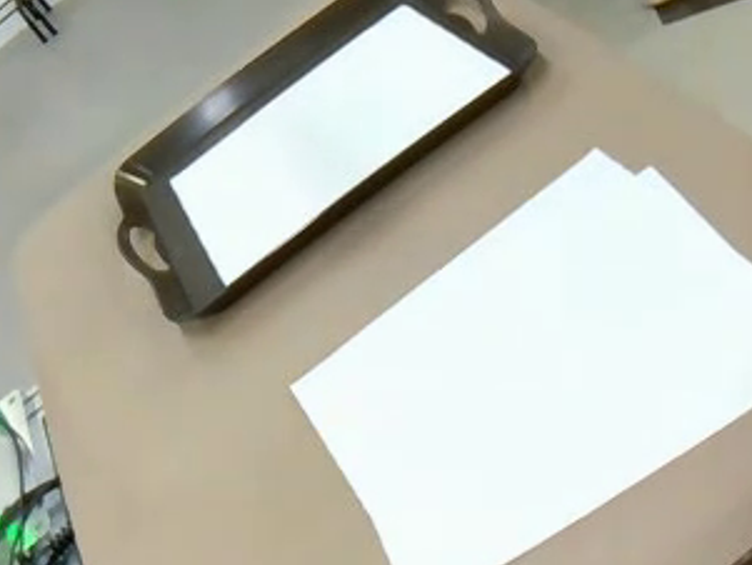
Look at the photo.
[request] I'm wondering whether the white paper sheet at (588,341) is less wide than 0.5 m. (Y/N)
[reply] Y
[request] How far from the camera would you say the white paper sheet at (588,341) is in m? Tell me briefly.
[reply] Maybe 0.59 m.
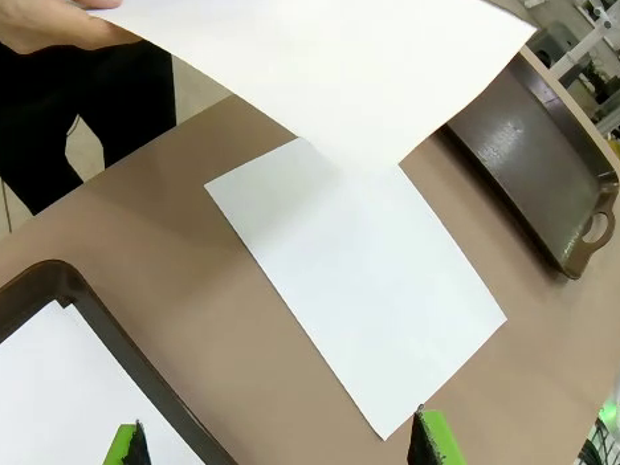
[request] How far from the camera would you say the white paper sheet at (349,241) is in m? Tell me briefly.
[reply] Maybe 0.47 m.
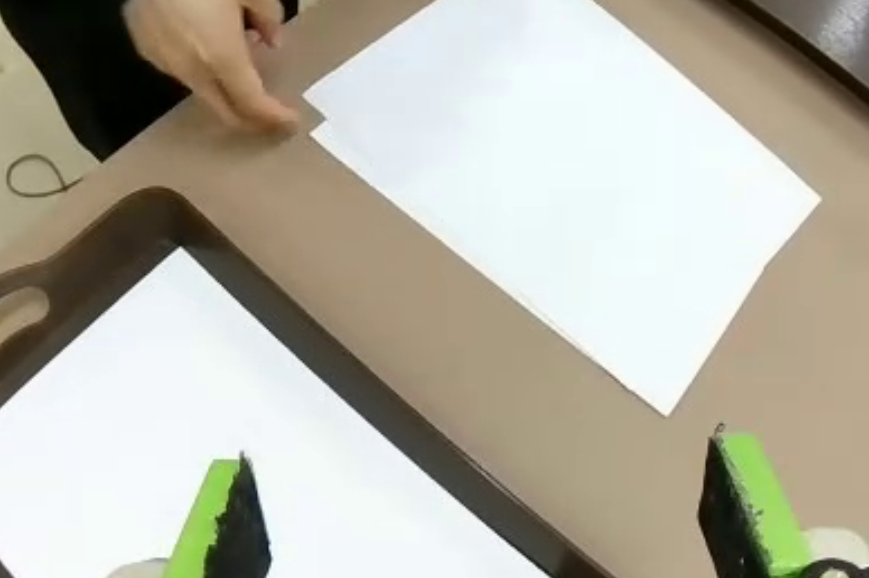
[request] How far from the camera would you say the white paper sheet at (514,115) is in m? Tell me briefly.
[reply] Maybe 0.57 m.
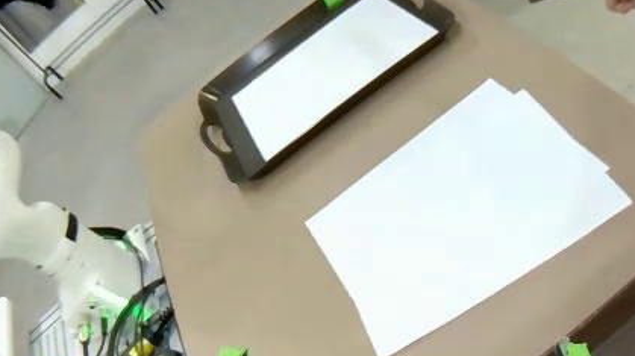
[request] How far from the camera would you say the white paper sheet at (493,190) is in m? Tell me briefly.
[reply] Maybe 0.59 m.
